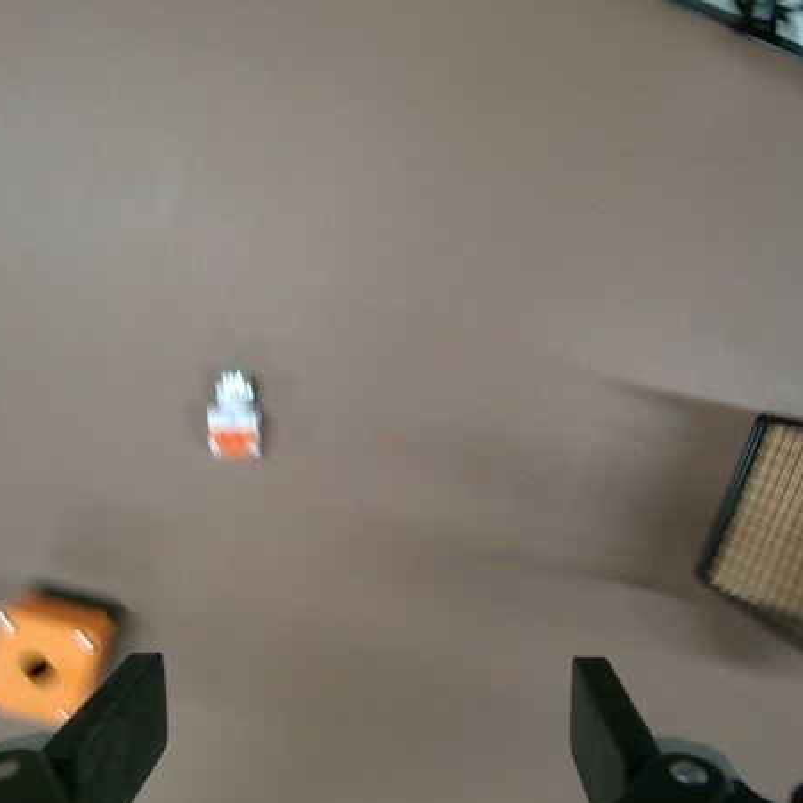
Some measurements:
the orange cube at <47, 640> left or right of hand:
Left.
end effector advance needed to reach the orange cube at <47, 640>:
33 cm.
